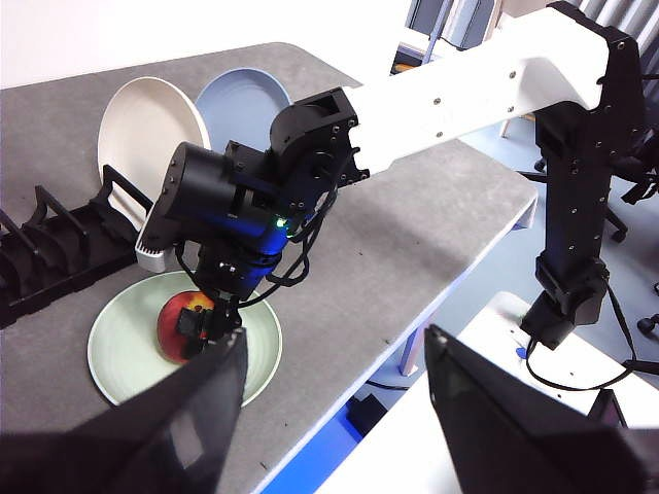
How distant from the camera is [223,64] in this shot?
107.8 centimetres

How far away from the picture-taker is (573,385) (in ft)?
2.038

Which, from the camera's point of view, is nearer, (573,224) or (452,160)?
(573,224)

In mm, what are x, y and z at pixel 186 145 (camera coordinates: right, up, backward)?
(-112, 76, -350)

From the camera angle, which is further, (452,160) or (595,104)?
(452,160)

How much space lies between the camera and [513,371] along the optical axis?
62.0 cm

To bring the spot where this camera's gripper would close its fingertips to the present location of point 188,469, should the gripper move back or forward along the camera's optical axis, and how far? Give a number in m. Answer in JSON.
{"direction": "back", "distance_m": 0.041}

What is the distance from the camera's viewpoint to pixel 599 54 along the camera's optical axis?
1.156 feet

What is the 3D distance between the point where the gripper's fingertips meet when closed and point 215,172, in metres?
0.248

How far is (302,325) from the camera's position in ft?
1.947

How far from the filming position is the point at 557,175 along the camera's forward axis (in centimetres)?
46.8

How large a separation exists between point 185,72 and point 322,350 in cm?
72.9

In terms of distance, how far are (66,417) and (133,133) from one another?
36.5cm

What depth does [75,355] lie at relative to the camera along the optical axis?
49.6 cm

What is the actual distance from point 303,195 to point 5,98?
711mm

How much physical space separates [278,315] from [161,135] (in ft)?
0.922

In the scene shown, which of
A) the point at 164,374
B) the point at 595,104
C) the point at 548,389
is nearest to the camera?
the point at 595,104

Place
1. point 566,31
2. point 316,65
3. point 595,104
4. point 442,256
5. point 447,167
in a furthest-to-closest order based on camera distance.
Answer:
point 316,65 → point 447,167 → point 442,256 → point 595,104 → point 566,31

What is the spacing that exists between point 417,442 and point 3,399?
0.420 metres

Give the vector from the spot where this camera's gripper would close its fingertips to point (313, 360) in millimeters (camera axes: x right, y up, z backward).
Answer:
(-28, -109, -428)

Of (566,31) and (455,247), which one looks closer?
(566,31)

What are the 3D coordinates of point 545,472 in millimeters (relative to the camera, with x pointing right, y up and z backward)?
(32, -35, -73)

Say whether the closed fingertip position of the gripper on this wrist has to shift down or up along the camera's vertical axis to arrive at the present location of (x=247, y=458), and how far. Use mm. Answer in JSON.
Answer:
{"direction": "down", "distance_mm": 180}

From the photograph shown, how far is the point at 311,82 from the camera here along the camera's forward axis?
3.664ft

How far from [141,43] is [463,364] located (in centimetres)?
106.5

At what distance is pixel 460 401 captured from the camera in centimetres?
10.5

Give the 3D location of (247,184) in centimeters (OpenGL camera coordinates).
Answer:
(-6.8, 4.8, -35.3)
